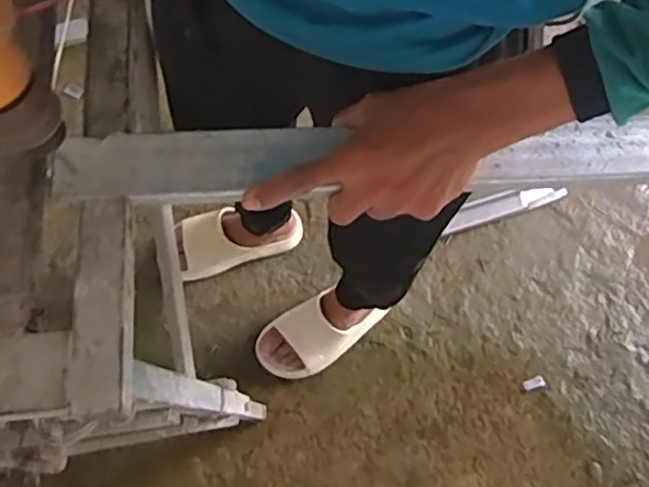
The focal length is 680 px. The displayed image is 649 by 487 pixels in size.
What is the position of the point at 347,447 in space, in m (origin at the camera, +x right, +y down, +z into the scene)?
(0.042, 0.349, 1.161)

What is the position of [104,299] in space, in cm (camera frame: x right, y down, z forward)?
(-13.4, 3.4, 42.5)

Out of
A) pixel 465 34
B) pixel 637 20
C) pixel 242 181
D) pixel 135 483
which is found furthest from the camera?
pixel 135 483

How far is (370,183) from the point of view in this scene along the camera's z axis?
0.42 m

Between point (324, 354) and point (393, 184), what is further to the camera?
point (324, 354)

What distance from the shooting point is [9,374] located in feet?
1.34

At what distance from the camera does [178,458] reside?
1.14 meters

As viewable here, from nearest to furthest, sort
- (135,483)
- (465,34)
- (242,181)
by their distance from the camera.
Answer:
1. (465,34)
2. (242,181)
3. (135,483)

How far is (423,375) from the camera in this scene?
120.2 centimetres

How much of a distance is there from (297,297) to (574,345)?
52.3 centimetres

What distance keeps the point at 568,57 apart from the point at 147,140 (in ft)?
0.91

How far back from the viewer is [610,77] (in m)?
0.37

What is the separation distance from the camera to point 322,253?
4.209ft

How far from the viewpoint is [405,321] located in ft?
4.08

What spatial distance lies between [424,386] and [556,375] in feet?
0.80

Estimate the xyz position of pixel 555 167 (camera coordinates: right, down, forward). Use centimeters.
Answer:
(16.3, -5.3, 46.5)

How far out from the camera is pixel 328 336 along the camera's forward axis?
115.9 cm

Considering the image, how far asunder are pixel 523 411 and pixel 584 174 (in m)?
0.82

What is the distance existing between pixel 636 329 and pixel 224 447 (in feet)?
2.56

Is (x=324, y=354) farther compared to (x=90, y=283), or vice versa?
(x=324, y=354)

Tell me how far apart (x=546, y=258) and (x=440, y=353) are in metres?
0.29

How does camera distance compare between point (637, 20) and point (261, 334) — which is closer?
point (637, 20)

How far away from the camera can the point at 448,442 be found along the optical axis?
1151 mm
